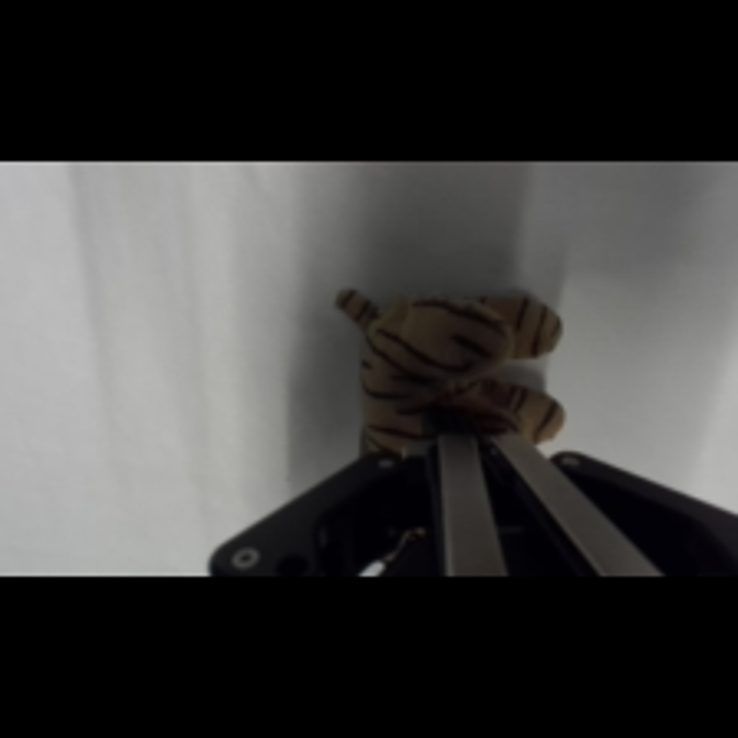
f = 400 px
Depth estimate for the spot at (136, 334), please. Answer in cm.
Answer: 20.9
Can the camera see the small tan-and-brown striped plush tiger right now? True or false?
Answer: True
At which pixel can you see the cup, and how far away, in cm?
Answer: No cup in this image
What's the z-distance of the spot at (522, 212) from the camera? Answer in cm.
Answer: 18.9
